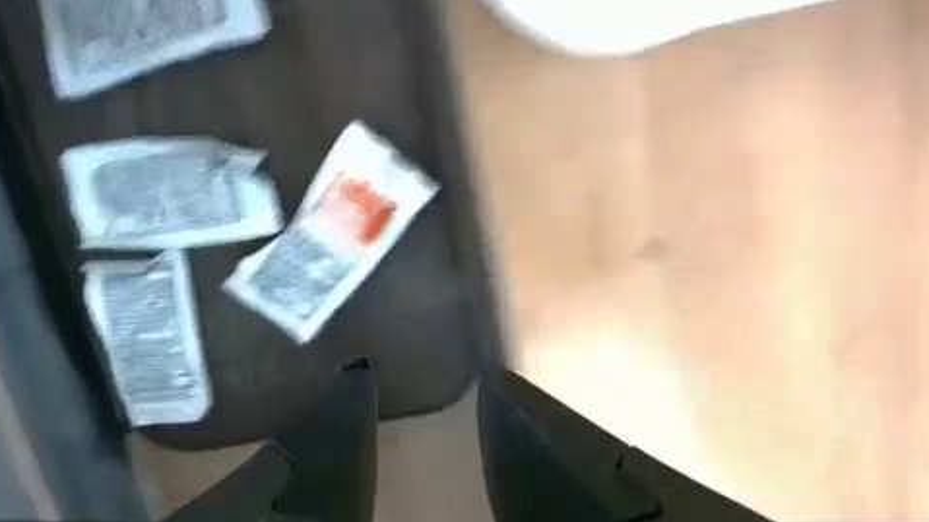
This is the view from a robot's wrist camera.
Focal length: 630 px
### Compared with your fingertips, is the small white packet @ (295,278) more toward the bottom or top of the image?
top

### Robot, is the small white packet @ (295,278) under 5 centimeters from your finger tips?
nope

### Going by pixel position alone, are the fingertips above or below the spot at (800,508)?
above

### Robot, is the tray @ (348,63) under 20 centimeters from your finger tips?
yep

